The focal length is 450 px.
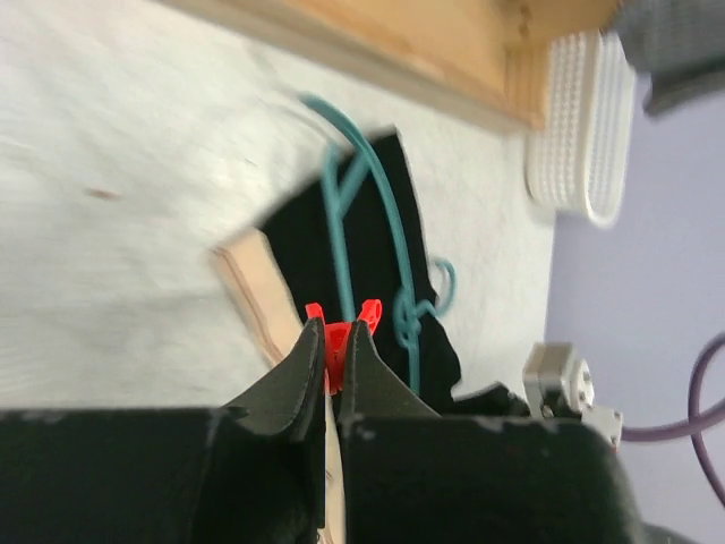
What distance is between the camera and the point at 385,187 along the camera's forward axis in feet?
1.226

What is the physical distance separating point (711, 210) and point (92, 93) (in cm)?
81.4

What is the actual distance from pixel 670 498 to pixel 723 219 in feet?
1.491

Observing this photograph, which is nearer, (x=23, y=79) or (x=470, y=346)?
(x=23, y=79)

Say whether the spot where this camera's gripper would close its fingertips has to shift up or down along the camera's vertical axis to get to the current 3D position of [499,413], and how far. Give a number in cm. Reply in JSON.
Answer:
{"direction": "down", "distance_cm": 7.3}

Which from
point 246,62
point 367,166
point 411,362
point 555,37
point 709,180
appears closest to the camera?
point 246,62

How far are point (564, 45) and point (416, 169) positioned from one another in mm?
317

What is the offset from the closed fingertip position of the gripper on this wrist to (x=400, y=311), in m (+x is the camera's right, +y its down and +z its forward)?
(0.041, 0.013, 0.250)

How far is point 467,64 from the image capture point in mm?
456

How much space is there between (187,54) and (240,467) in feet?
0.830

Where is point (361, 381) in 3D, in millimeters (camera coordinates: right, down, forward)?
(0, 21, 92)

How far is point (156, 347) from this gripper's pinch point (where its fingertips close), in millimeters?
144

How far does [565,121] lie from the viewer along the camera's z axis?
562mm

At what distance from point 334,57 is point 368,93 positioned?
0.057 metres

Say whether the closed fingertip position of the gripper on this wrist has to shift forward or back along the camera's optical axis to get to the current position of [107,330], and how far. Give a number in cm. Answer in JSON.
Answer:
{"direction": "forward", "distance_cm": 7.4}

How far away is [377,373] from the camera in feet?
0.317

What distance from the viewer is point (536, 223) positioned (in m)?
0.678

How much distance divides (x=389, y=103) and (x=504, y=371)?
43.3cm

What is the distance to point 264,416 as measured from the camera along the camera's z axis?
0.072 metres

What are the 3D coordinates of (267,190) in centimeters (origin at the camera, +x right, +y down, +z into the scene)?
(-6.0, -5.6, 29.0)

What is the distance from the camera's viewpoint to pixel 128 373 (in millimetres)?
233

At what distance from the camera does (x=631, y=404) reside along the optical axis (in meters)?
0.750

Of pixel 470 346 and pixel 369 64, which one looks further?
pixel 470 346

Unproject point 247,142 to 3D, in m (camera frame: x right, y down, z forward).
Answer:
(-0.069, -0.083, 0.274)

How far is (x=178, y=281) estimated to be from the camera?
249 mm

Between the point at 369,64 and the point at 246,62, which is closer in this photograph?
the point at 246,62

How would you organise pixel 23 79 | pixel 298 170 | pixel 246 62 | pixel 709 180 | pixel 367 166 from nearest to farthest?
pixel 23 79 → pixel 246 62 → pixel 298 170 → pixel 367 166 → pixel 709 180
